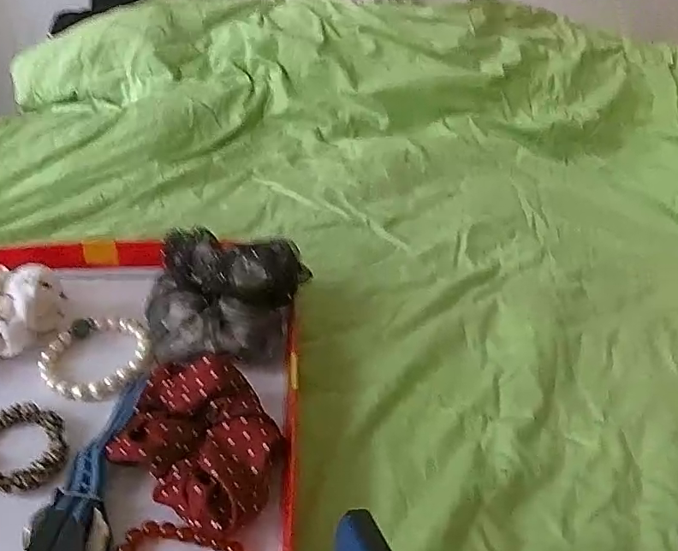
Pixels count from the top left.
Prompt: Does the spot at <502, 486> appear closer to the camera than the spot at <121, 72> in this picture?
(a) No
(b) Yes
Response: b

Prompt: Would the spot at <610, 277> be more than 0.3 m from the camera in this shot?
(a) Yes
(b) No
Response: a

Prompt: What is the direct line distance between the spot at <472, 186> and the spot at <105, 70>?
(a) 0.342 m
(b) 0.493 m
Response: b

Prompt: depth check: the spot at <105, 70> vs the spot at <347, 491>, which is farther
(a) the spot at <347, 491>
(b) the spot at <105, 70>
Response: b

